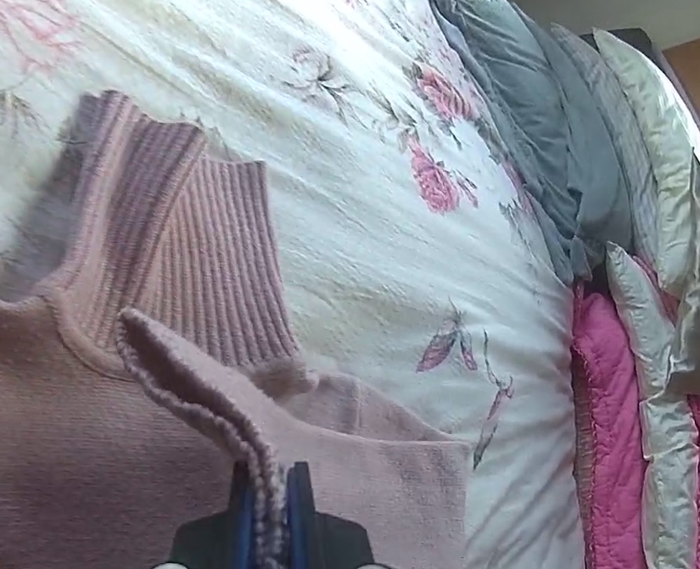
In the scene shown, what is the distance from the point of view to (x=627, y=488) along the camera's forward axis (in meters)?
0.76

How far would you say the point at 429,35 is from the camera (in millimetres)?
864

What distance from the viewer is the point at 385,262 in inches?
17.76

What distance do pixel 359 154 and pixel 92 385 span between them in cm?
32.2

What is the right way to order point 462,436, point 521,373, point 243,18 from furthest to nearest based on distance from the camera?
point 521,373, point 462,436, point 243,18

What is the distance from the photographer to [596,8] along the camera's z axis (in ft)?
5.30

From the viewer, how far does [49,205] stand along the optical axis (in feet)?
0.76

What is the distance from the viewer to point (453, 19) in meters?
0.95

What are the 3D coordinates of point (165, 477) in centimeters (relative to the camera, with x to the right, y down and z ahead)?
(-9.4, 9.9, 24.2)

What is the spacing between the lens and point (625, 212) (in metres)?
0.93

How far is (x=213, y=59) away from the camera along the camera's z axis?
1.183 feet

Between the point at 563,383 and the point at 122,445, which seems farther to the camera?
the point at 563,383

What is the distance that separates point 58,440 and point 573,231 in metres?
0.88

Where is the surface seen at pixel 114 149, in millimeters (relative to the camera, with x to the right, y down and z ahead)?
(-124, -76, 254)

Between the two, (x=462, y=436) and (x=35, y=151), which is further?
(x=462, y=436)

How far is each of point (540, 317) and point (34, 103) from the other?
0.64 metres

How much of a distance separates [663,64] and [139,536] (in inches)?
71.51

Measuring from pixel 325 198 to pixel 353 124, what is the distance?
0.349ft

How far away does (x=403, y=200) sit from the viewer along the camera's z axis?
50.1 centimetres

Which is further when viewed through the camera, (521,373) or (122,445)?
(521,373)

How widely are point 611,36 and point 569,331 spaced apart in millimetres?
803

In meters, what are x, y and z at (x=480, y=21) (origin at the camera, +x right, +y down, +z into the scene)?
(0.282, -0.542, 0.953)

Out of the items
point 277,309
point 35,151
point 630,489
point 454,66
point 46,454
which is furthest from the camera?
point 454,66
